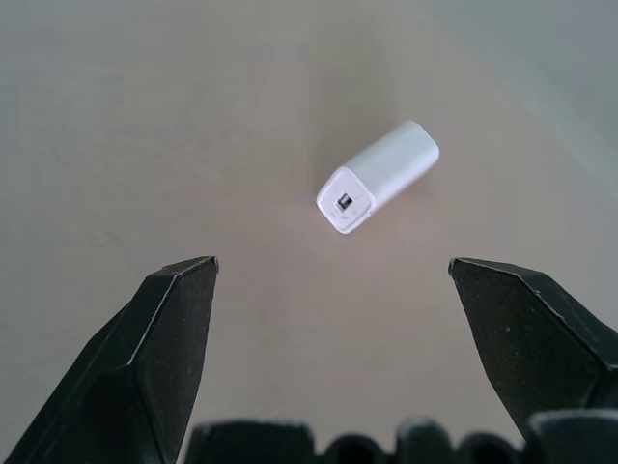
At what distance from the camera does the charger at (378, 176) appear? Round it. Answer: Roughly 15 cm.
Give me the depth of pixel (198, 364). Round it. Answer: Close to 9 cm.
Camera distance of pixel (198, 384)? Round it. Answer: It's 8 cm away.
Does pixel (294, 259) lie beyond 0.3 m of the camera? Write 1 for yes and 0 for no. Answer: 0
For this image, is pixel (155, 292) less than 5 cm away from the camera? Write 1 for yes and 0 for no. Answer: 0
